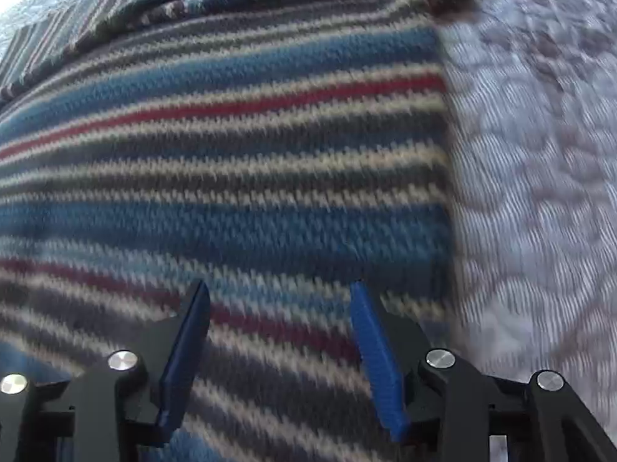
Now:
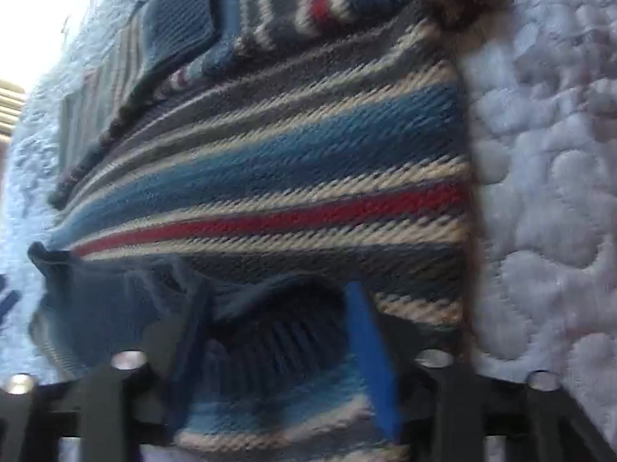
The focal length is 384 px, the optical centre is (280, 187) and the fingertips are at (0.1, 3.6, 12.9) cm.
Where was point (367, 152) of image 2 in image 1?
[359, 59]
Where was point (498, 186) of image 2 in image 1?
[465, 93]
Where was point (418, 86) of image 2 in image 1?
[409, 27]
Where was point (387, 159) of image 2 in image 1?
[376, 63]
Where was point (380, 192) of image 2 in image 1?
[370, 80]
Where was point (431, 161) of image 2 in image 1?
[416, 66]
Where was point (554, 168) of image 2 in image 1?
[507, 89]
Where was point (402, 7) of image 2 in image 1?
out of view
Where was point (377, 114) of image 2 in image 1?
[370, 38]
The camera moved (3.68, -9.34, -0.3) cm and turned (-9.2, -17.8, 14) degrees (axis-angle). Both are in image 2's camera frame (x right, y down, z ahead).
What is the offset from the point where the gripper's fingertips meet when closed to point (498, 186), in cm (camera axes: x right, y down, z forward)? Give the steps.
Same point in image 1: (465, 93)
Lens distortion: too large to triangulate
Depth ≈ 12.6 cm
Right of the camera ≈ 8.1 cm
Down from the camera ≈ 0.0 cm
From the fingertips = (right, down, depth) - fingertips = (8.1, 0.0, 12.6) - (0.1, 3.6, 12.9) = (8.0, -3.6, -0.3) cm
Between the fingers? no
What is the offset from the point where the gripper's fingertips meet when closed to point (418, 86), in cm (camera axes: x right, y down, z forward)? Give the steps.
Same point in image 1: (409, 27)
Lens distortion: too large to triangulate
Depth ≈ 14.6 cm
Right of the camera ≈ 5.7 cm
Down from the camera ≈ -4.1 cm
From the fingertips = (right, down, depth) - fingertips = (5.7, -4.1, 14.6) - (0.1, 3.6, 12.9) = (5.6, -7.7, 1.7) cm
Between the fingers? no
